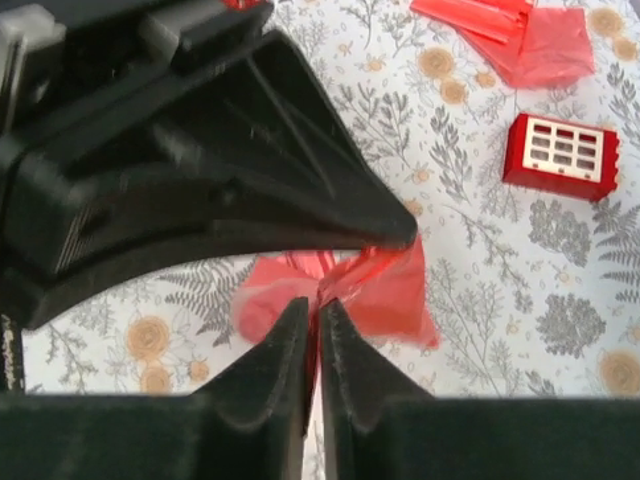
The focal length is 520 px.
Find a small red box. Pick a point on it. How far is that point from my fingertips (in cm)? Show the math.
Where the fingertips would meet: pixel (314, 308), depth ≈ 14.9 cm
Small red box: pixel (558, 156), depth ≈ 49.1 cm
Ahead = object depth - fingertip depth = 49.1 - 14.9 = 34.2 cm
Right of the fingertips ≈ 22.9 cm
Down from the fingertips ≈ -9.9 cm
Distance = √(ahead² + right² + down²) = √(34.2² + 22.9² + (-9.9)²) = 42.3 cm
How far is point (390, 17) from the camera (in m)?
0.584
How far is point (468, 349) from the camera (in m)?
0.467
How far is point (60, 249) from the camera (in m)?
0.094
